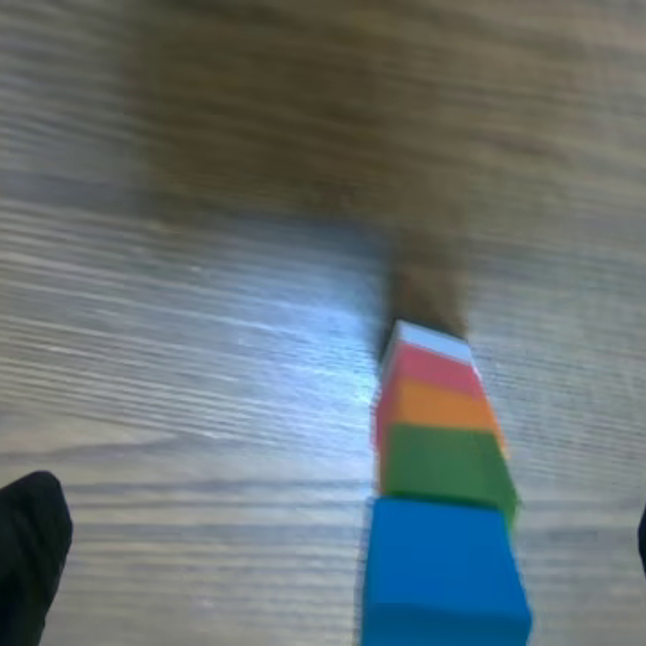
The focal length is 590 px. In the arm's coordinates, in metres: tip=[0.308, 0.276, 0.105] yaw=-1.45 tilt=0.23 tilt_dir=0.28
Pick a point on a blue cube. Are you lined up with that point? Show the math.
Blue cube: at (444, 591)
Where the gripper would land: (367, 329)
Error right in the picture ≈ 0.016 m
Error up in the picture ≈ -0.012 m
Picture right, in the arm's axes = (cos(yaw), sin(yaw)) = (cos(-1.45), sin(-1.45)) = (0.121, -0.993)
Picture up, in the arm's axes = (-sin(yaw), cos(yaw)) = (0.993, 0.121)
Move = error right × picture right + error up × picture up = 0.016 × (0.121, -0.993) + (-0.012) × (0.993, 0.121) = (-0.010, -0.017) m
New position = tip + move = (0.308, 0.276) + (-0.010, -0.017) = (0.298, 0.259) m
Length of the move = √((-0.010)² + (-0.017)²) = 0.01972 m
Lined up (within 0.02 m)? 0.01972 < 0.02, so yes
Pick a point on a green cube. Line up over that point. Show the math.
Green cube: at (444, 467)
Where the gripper would land: (367, 329)
Error right in the picture ≈ 0.018 m
Error up in the picture ≈ -0.006 m
Picture right, in the arm's axes = (cos(yaw), sin(yaw)) = (cos(-1.45), sin(-1.45)) = (0.121, -0.993)
Picture up, in the arm's axes = (-sin(yaw), cos(yaw)) = (0.993, 0.121)
Move = error right × picture right + error up × picture up = 0.018 × (0.121, -0.993) + (-0.006) × (0.993, 0.121) = (-0.004, -0.019) m
New position = tip + move = (0.308, 0.276) + (-0.004, -0.019) = (0.304, 0.257) m
Length of the move = √((-0.004)² + (-0.019)²) = 0.019 m
Lined up already (within 0.02 m)? 0.019 < 0.02, so yes
